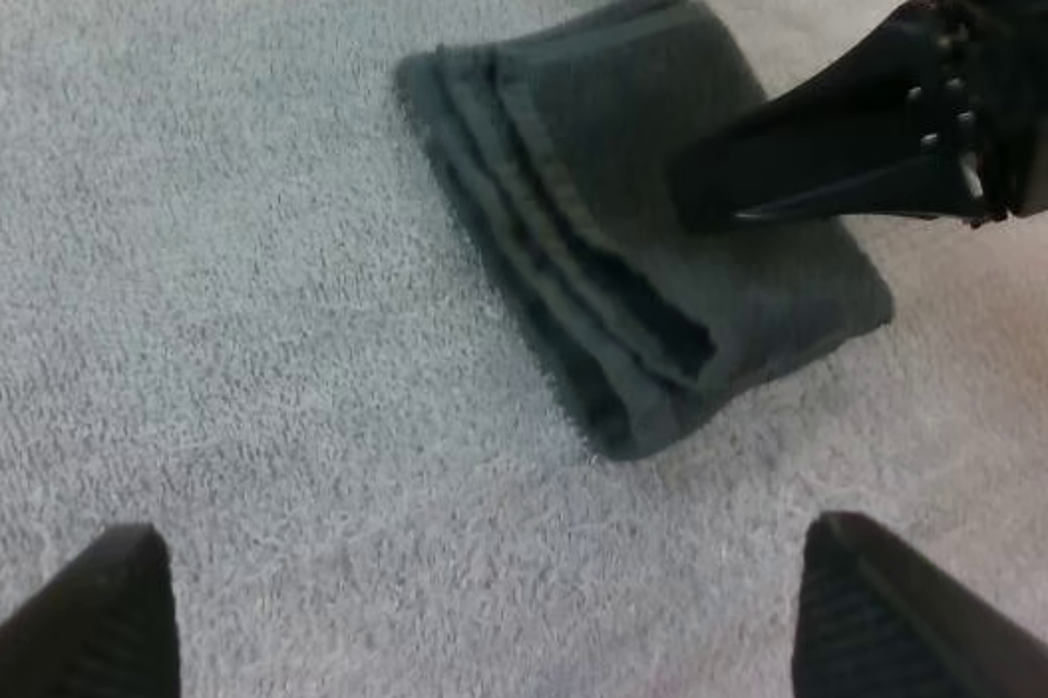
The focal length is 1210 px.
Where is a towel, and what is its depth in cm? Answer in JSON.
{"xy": [551, 132], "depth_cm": 38.9}
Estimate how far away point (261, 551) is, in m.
0.312
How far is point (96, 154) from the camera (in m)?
0.335
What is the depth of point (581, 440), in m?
0.368
